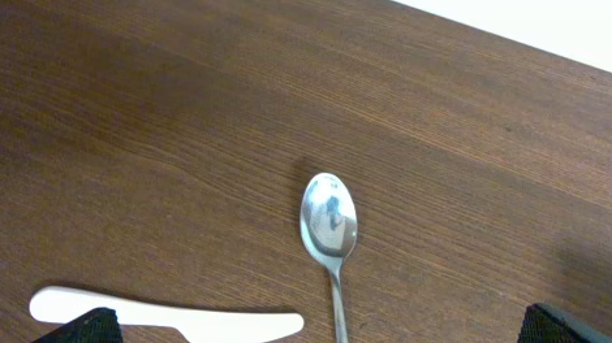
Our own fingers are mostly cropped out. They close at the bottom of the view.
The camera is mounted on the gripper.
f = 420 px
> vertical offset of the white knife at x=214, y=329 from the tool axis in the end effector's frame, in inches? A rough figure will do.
5 inches down.
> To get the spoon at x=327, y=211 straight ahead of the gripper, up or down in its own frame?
Down.
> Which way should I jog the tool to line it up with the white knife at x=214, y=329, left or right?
Left.
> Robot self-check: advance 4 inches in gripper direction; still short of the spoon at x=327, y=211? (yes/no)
Yes.
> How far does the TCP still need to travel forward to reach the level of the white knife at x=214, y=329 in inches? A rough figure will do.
~5 inches.
